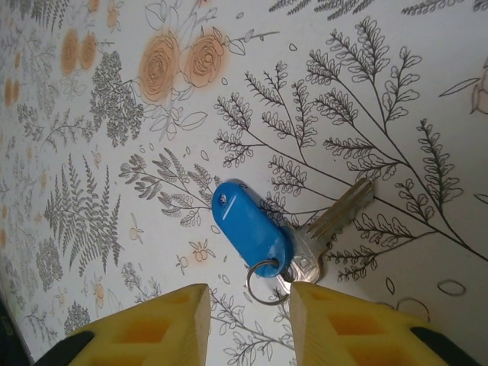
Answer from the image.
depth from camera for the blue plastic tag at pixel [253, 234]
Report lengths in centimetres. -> Around 12.2 cm.
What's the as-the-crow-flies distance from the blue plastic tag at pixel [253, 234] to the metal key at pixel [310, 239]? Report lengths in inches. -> Around 0.9 in.
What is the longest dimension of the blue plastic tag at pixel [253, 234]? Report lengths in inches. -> Around 1.9 in.
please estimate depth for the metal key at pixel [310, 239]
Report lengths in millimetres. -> Around 111 mm.
